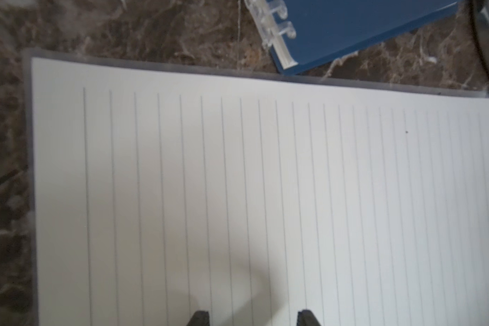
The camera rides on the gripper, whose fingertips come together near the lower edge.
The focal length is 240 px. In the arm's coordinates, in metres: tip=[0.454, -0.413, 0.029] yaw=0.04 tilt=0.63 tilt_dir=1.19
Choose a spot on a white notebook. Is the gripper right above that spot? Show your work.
White notebook: pixel (248, 200)
Spot straight below the gripper: (243, 310)
Error right in the image ≈ 0.003 m
Error up in the image ≈ 0.047 m
Image right, in the arm's axes = (cos(yaw), sin(yaw)) = (cos(0.04), sin(0.04)) = (0.999, 0.040)
Image up, in the arm's axes = (-sin(yaw), cos(yaw)) = (-0.040, 0.999)
Move = error right × image right + error up × image up = 0.003 × (0.999, 0.040) + 0.047 × (-0.040, 0.999) = (0.001, 0.047) m
Target = tip + move = (0.454, -0.413) + (0.001, 0.047) = (0.455, -0.366) m
Length of the move = √(0.001² + 0.047²) = 0.047 m
Lined up (within 0.02 m)? 0.047 ≥ 0.02, so no
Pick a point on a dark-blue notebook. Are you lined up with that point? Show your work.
Dark-blue notebook: pixel (319, 19)
Spot straight below the gripper: (243, 310)
Error right in the image ≈ 0.037 m
Error up in the image ≈ 0.133 m
Image right, in the arm's axes = (cos(yaw), sin(yaw)) = (cos(0.04), sin(0.04)) = (0.999, 0.040)
Image up, in the arm's axes = (-sin(yaw), cos(yaw)) = (-0.040, 0.999)
Move = error right × image right + error up × image up = 0.037 × (0.999, 0.040) + 0.133 × (-0.040, 0.999) = (0.032, 0.134) m
Target = tip + move = (0.454, -0.413) + (0.032, 0.134) = (0.486, -0.279) m
Length of the move = √(0.032² + 0.134²) = 0.138 m
Lined up (within 0.02 m)? 0.138 ≥ 0.02, so no
